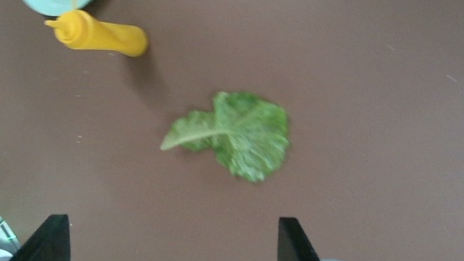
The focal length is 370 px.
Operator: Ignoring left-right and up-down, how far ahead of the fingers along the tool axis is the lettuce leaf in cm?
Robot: Roughly 31.6 centimetres.
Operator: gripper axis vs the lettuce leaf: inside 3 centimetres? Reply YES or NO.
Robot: NO.
